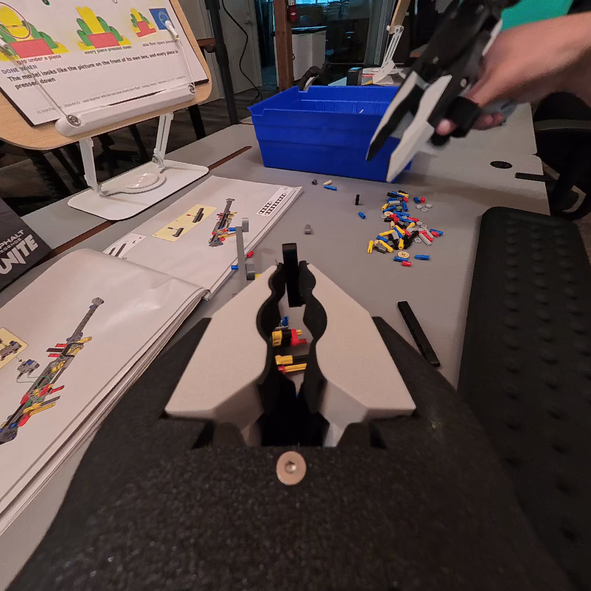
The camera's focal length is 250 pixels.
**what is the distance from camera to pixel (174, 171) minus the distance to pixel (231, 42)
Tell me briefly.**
Roughly -373.9cm.

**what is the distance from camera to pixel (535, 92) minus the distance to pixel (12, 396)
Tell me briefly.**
Roughly 4.9cm.

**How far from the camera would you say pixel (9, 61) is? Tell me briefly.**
Looks like 26.6cm.

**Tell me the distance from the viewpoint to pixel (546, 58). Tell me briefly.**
Roughly 23.2cm from the viewpoint.

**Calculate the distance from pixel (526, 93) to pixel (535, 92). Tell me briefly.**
Roughly 0.8cm.

